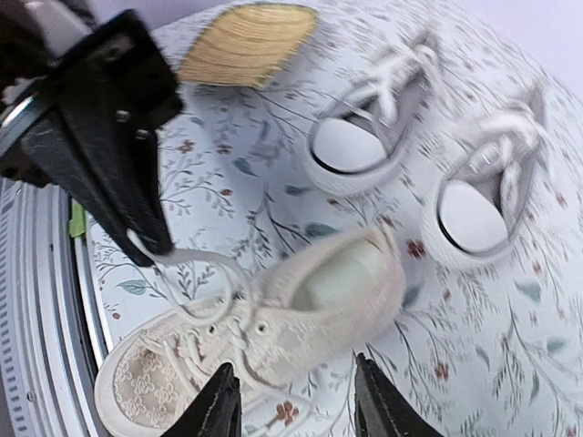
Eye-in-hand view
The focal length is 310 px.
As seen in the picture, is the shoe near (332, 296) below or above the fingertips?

The shoe near (332, 296) appears above the fingertips in the picture.

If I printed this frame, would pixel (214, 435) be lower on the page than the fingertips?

Yes.

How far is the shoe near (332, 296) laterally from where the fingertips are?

That's 0.9 inches to the right.

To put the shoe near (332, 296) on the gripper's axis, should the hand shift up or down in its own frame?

It's down in the gripper's frame.

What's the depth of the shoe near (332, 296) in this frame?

It's about 6.9 inches away.

